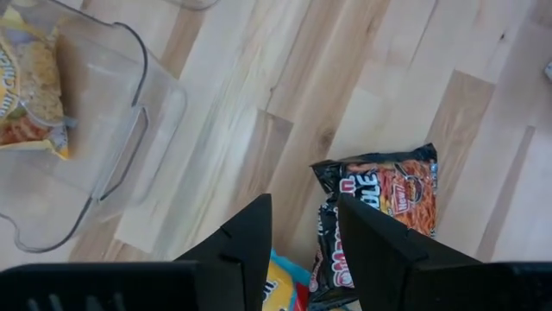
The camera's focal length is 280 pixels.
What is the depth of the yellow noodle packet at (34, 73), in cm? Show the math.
Physical span ≈ 11.8 cm
Endpoints: (34, 28), (34, 149)
Apparent span = 149 − 28 = 121 px
Distance = focal length × physical span / apparent span = 280 × 11.8 / 121 = 27.3 cm
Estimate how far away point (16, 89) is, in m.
0.243
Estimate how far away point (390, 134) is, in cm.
28.7
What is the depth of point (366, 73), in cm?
29.0
